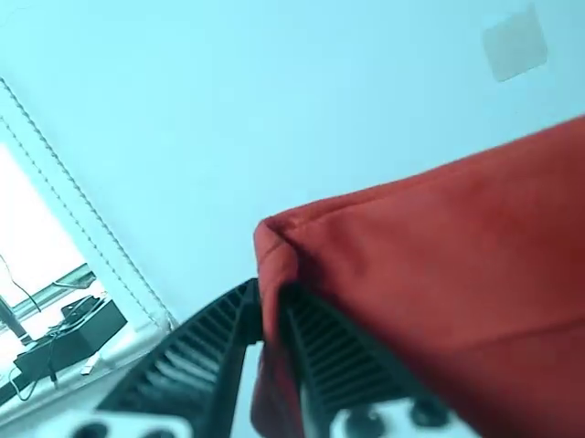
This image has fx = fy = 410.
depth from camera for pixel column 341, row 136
534 mm
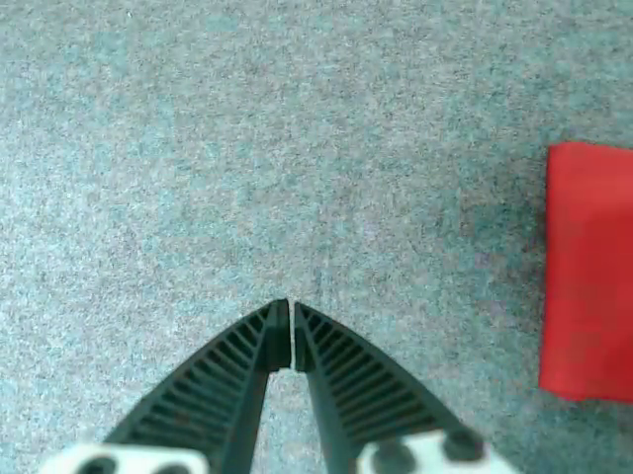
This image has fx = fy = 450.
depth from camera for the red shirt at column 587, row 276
259 mm
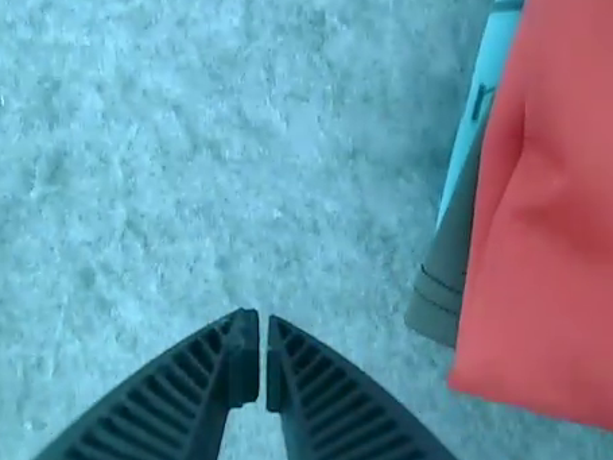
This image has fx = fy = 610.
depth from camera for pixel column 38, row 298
240 mm
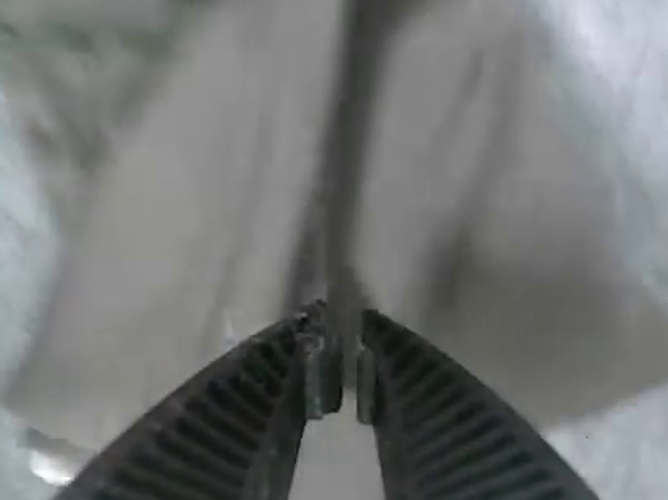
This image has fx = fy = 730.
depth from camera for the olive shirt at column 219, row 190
186 mm
